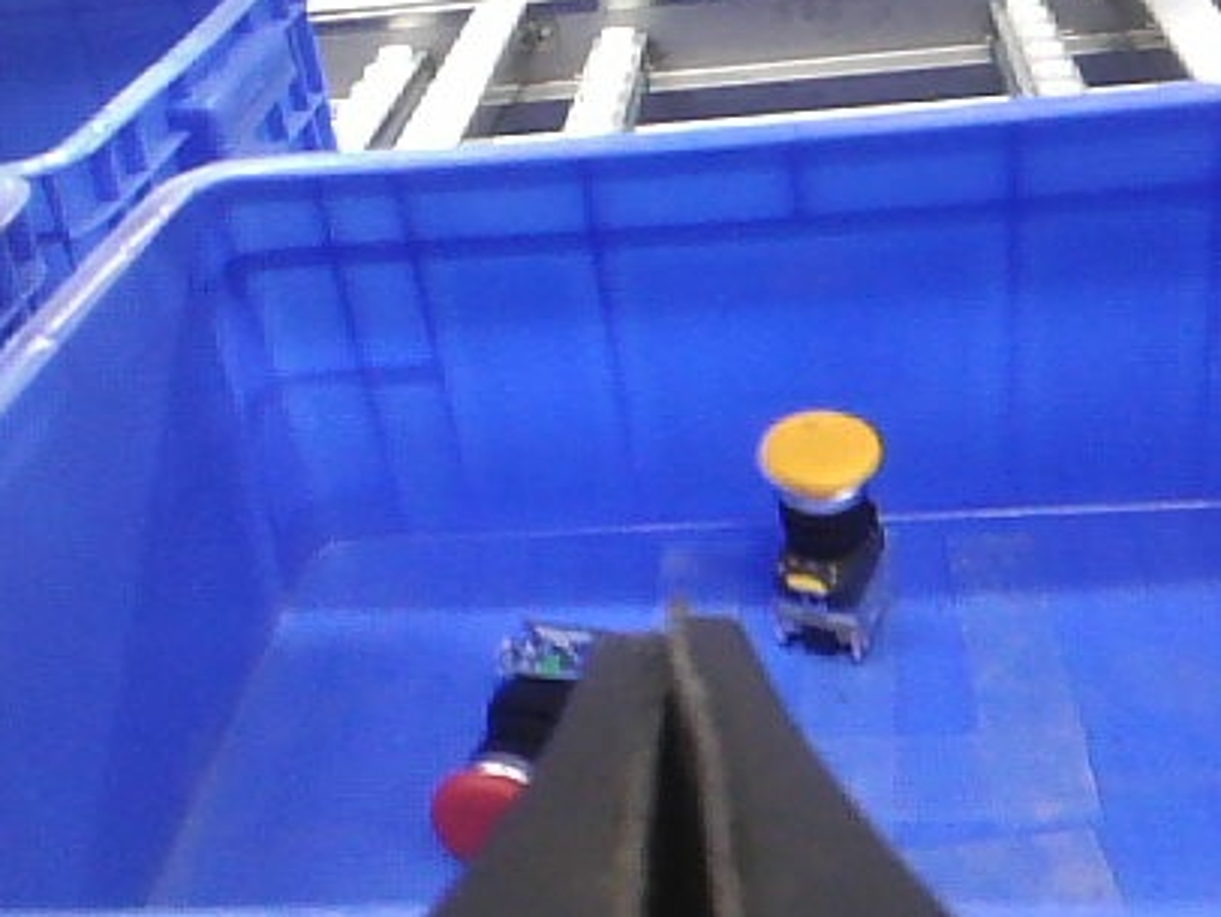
Q: gripper aperture needed for the yellow button at 819,455?
A: About 0.039 metres.
Q: Estimate the real-world distance between the red cap at 473,801 and the yellow button at 819,455.
A: roughly 0.147 metres
